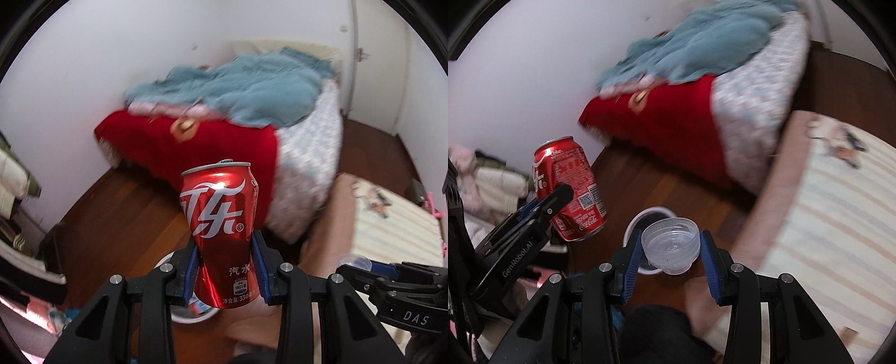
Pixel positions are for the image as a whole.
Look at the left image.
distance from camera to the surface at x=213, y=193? 9.7cm
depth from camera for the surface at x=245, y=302 10.5cm
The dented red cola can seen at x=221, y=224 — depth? 9.8cm
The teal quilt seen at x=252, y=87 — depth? 65.7cm
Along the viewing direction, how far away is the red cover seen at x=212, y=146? 59.6cm
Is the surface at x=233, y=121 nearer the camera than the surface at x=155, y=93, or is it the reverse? the surface at x=233, y=121
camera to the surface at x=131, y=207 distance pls 104.8cm
